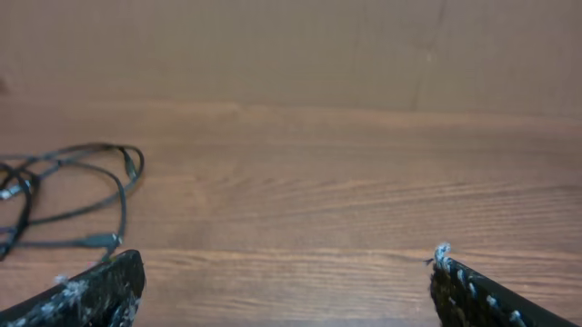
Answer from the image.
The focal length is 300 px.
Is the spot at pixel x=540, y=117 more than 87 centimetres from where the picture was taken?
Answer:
No.
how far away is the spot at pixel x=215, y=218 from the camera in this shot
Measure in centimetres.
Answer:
The spot at pixel x=215, y=218 sits about 32.6 centimetres away.
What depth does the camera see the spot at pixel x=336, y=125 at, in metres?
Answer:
0.539 metres or so.
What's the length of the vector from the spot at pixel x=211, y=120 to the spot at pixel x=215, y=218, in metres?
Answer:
Straight line: 0.251 metres.
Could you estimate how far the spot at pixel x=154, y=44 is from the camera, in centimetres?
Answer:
53.6 centimetres, roughly.
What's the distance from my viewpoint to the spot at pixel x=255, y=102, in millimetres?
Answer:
605 millimetres from the camera.
